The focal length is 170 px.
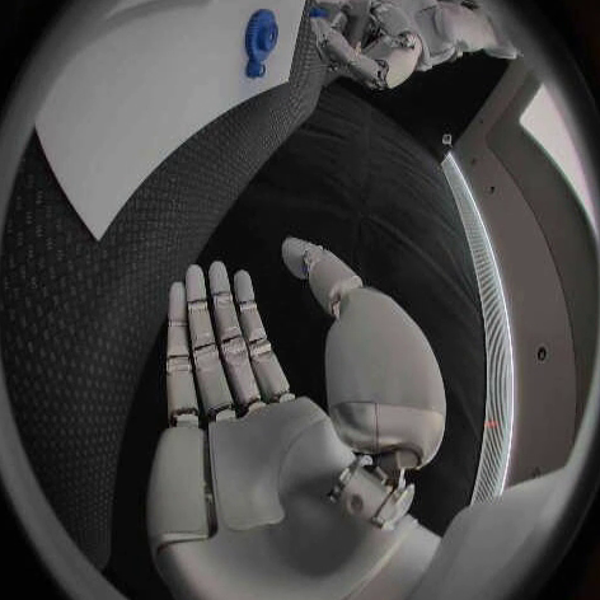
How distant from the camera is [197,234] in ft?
0.726

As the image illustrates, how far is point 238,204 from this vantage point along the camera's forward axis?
297 millimetres

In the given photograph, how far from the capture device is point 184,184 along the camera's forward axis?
0.151m

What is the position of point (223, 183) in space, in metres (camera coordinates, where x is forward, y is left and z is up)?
(0.227, 0.119, 0.146)

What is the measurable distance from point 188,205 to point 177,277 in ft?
0.282

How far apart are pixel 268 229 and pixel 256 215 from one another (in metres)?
0.034

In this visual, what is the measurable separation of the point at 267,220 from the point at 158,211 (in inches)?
8.04

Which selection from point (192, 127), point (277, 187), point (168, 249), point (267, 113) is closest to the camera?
point (192, 127)

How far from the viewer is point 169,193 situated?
0.134 meters

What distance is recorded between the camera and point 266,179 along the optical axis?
328 millimetres

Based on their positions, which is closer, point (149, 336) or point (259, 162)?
point (149, 336)

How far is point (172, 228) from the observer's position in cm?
16.1

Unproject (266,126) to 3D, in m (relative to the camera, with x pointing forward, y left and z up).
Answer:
(0.255, 0.062, 0.262)

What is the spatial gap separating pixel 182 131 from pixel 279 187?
240 mm

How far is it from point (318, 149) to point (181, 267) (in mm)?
401

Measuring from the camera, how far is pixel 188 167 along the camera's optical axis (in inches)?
5.63

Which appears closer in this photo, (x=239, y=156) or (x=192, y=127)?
(x=192, y=127)

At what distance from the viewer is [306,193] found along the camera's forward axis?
344mm

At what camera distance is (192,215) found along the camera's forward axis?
0.625 feet

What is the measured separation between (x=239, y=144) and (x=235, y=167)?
0.033m

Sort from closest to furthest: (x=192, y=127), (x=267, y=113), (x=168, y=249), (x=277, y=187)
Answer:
(x=192, y=127), (x=168, y=249), (x=267, y=113), (x=277, y=187)

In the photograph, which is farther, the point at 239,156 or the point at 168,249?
the point at 239,156

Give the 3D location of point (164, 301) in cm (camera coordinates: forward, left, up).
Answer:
(19.4, 18.9, -0.2)
